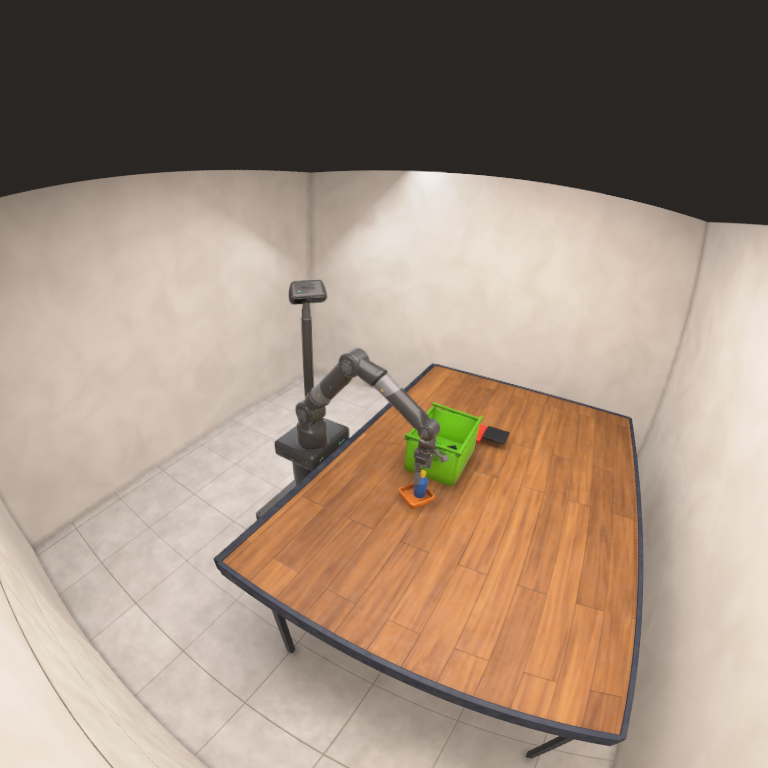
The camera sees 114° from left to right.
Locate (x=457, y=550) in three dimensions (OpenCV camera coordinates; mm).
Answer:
(283, 642, 1371)

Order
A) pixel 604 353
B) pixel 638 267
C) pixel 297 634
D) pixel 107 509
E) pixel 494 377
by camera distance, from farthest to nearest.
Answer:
pixel 494 377 > pixel 604 353 > pixel 638 267 > pixel 107 509 > pixel 297 634

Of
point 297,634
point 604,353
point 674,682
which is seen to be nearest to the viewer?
point 674,682

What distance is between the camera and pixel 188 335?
280.9 cm

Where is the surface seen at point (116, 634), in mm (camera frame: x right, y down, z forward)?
(-1489, 1394, 1452)

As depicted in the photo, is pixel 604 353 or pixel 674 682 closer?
pixel 674 682

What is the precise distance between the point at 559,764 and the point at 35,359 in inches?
141.15

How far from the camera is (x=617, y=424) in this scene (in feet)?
7.271

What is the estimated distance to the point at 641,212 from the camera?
2266mm

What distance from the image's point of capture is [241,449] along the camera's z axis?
3.090 metres

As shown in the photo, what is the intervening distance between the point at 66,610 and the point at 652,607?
3371 mm

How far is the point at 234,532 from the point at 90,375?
1465mm

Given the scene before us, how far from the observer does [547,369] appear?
316.0cm

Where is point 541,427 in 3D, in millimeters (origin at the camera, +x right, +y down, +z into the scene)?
(946, 261, 2170)

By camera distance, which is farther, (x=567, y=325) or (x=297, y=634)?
(x=567, y=325)

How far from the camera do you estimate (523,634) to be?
1.029 meters

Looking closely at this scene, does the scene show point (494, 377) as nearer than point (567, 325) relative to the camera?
No

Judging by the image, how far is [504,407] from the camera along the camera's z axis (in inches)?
93.18

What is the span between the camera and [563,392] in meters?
3.161

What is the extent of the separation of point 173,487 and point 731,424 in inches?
142.96

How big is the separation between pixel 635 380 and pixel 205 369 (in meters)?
3.677

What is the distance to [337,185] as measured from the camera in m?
3.412

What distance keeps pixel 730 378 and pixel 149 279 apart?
12.219 feet
